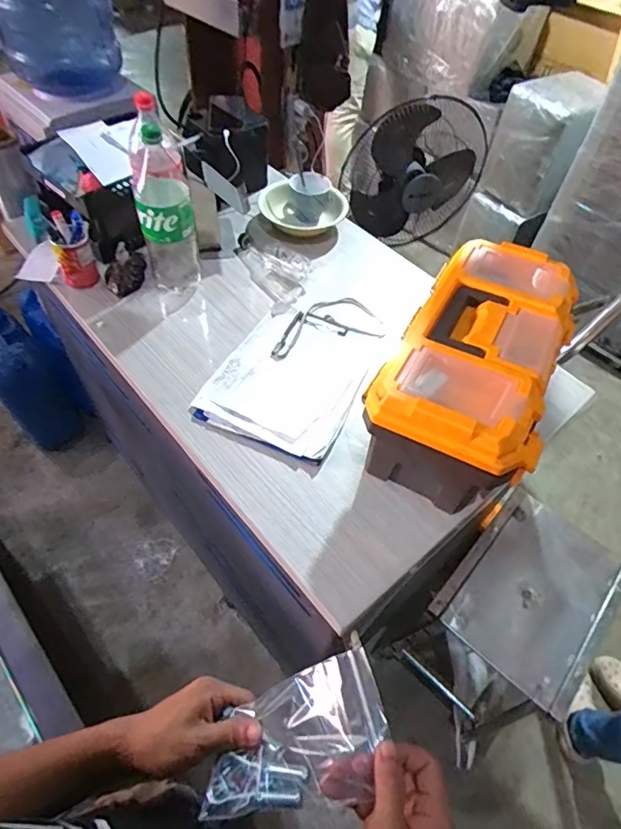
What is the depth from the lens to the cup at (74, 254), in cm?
97.0
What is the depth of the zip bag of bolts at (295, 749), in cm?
45.3
